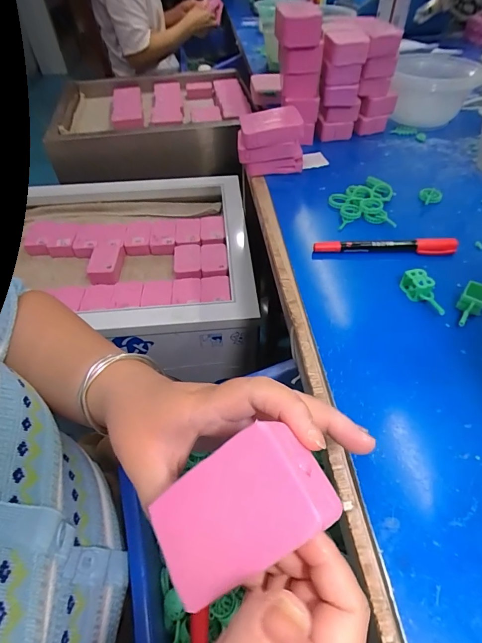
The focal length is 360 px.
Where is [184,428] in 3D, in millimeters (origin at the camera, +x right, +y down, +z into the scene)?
(-30, 56, 192)

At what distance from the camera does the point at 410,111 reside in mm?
530

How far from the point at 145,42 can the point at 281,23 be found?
794 mm

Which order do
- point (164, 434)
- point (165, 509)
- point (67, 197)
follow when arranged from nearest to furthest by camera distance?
point (165, 509), point (164, 434), point (67, 197)

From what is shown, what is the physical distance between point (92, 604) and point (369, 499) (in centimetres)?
20.4

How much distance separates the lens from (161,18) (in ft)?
3.521

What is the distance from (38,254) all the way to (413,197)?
0.609m

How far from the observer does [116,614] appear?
0.272 metres

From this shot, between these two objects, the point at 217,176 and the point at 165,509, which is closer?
the point at 165,509

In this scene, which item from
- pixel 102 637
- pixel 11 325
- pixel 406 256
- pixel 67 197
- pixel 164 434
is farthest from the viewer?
pixel 67 197

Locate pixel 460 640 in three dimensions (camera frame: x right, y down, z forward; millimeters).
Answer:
(104, 151, 172)

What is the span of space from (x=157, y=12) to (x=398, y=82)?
2.970 ft

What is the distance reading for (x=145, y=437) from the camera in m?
0.194

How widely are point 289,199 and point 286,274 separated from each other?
17.4 centimetres

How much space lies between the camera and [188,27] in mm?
1161

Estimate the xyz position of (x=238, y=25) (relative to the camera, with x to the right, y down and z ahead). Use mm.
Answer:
(-7, -869, 1067)

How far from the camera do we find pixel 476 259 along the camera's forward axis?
353mm

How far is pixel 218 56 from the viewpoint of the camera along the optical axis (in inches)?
48.22

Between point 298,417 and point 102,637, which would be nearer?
point 298,417

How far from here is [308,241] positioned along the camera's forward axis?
48.0 centimetres

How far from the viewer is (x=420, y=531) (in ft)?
0.662

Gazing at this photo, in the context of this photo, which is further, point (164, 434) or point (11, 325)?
point (11, 325)

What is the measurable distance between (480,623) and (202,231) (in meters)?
0.620
